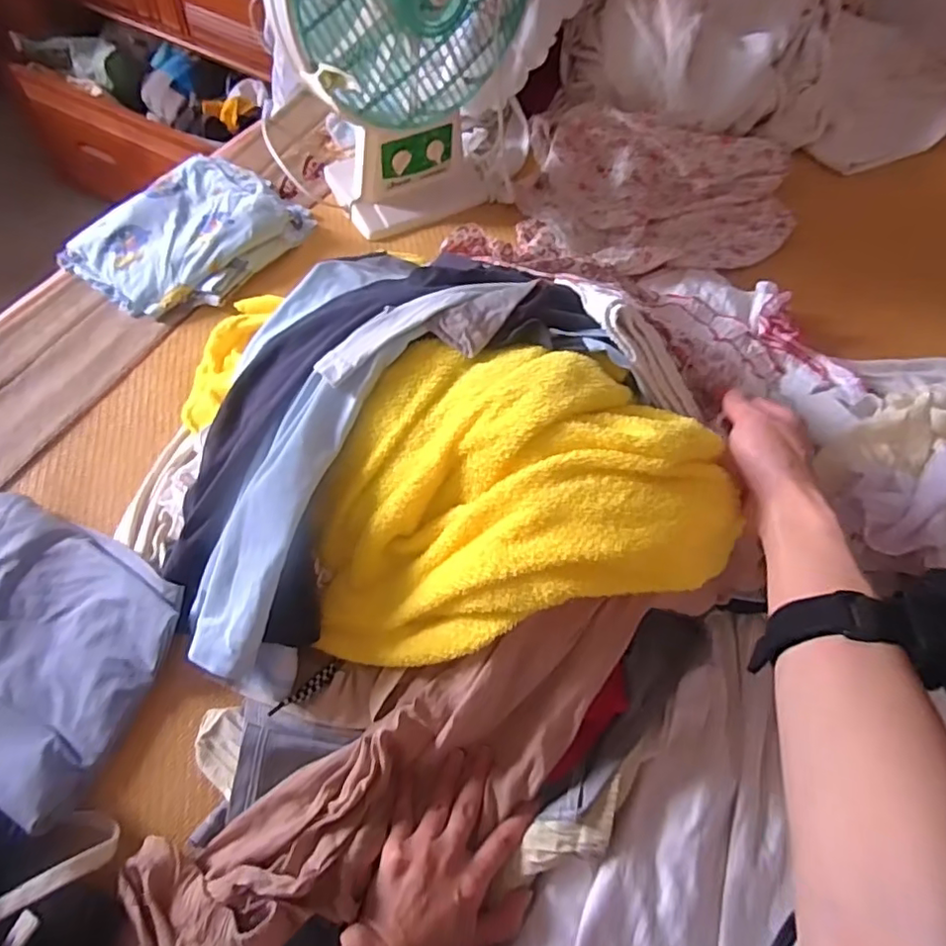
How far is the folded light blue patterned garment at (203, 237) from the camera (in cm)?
71.8
